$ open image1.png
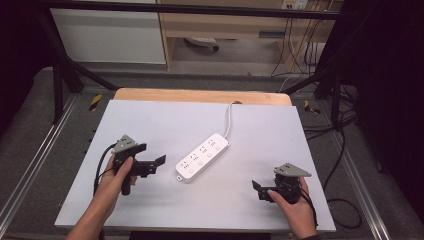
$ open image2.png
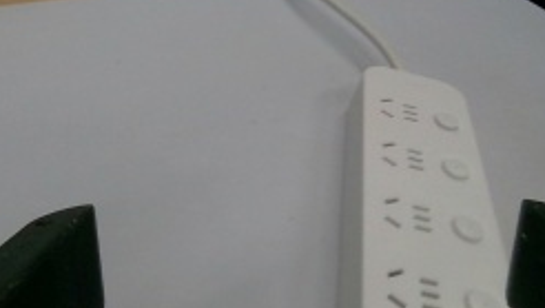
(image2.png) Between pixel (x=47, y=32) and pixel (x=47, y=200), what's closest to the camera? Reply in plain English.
Should be pixel (x=47, y=200).
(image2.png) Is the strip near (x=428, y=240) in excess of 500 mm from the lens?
No
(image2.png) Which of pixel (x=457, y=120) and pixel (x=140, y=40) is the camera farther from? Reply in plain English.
That's pixel (x=140, y=40).
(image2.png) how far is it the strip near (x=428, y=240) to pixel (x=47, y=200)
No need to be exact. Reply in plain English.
It's about 177 mm.
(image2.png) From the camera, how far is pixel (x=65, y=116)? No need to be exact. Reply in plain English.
I'd estimate 269 mm.
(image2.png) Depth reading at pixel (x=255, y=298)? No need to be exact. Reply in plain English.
Approximately 207 mm.
